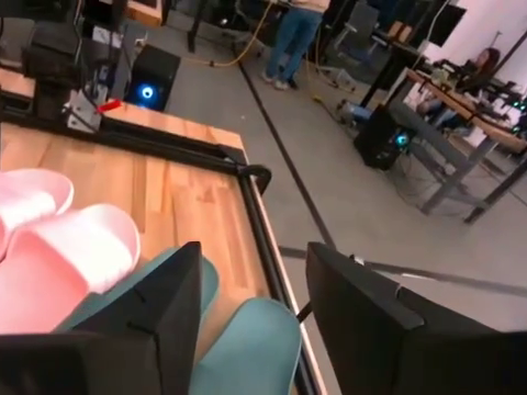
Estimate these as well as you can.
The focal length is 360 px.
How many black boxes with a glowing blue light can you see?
I can see two black boxes with a glowing blue light.
Advance the TCP 10 in along its approach direction: would it remain short of the teal slides located at x=242, y=340? True or false?
False
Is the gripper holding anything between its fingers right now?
No, the black fingers are apart and don't appear to be gripping anything.
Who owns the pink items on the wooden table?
I can't tell from the photo who owns them.
